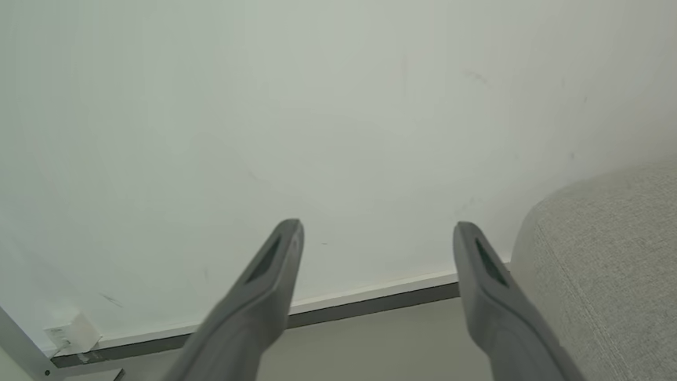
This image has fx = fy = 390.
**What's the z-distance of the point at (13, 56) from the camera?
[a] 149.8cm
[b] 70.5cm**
b

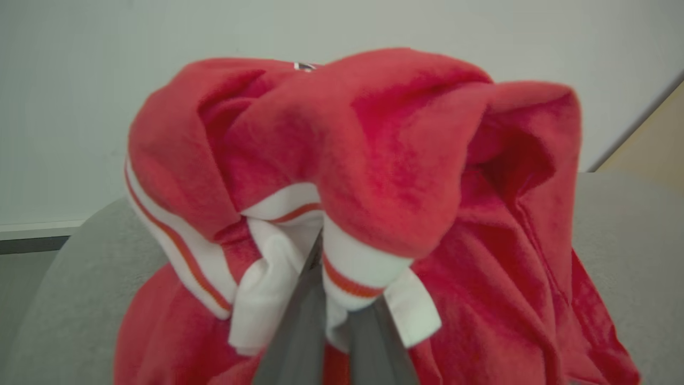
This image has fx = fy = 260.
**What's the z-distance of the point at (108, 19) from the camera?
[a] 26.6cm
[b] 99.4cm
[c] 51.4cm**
a

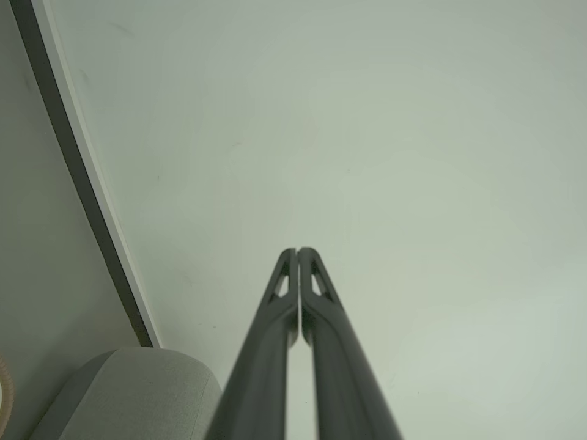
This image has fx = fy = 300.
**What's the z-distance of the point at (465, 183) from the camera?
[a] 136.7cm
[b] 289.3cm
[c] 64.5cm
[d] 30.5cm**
c

